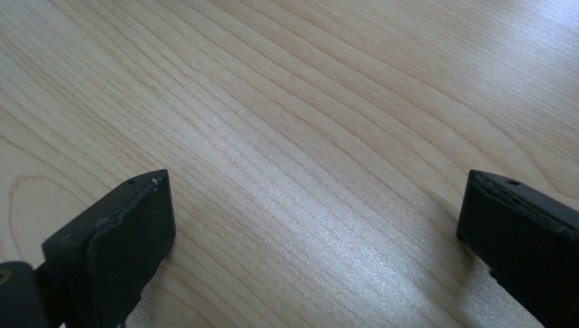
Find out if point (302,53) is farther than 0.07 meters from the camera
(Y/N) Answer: Y
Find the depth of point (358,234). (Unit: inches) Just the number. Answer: 3.8
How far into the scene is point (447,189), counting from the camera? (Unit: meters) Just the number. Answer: 0.104
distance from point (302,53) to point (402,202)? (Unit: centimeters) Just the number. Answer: 7.8
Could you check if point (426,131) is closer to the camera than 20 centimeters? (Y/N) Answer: Y
